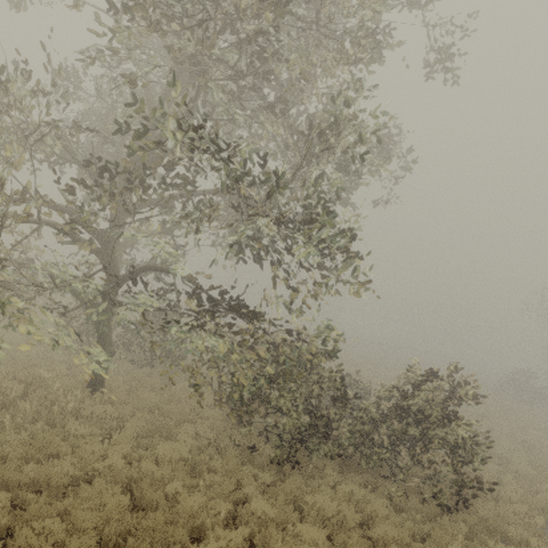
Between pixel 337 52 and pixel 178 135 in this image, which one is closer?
pixel 178 135

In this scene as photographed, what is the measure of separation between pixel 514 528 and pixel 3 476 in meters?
11.3

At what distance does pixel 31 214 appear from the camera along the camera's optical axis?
292 inches

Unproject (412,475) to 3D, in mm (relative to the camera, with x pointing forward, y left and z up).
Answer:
(11762, -3878, -5715)

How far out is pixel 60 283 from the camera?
28.8 ft

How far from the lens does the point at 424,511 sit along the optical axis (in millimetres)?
10467

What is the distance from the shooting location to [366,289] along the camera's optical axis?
350 inches

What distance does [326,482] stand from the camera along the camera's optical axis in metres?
10.4

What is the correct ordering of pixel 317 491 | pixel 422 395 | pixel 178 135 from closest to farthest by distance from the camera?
pixel 178 135
pixel 317 491
pixel 422 395

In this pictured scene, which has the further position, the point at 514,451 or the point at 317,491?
the point at 514,451

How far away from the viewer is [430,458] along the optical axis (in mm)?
10879

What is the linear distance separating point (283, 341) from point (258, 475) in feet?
10.8

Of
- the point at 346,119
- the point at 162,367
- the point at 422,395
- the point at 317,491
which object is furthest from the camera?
the point at 162,367

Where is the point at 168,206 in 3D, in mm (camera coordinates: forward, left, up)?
(12436, 3114, 1890)

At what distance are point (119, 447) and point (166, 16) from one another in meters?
8.36

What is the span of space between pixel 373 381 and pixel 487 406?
798cm

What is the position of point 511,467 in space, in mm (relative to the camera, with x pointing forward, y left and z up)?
(15544, -8647, -7161)

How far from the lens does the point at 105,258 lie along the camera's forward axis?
11.9 m

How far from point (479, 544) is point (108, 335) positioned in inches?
432

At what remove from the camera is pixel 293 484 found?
9.42m

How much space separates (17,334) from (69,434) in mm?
8701
